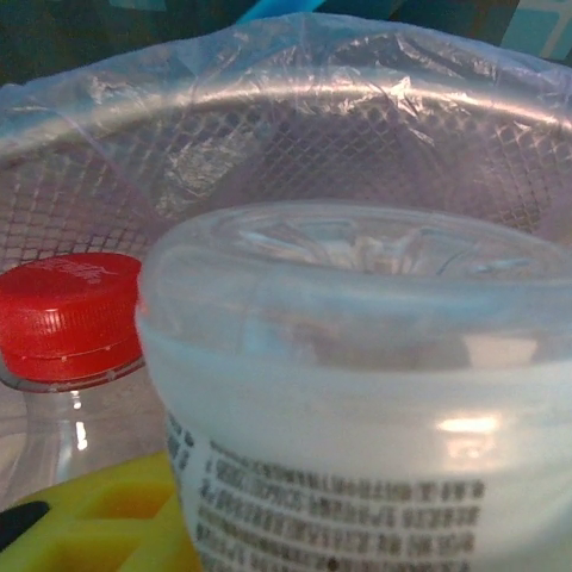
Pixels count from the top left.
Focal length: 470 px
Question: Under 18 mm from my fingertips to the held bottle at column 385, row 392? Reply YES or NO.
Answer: NO

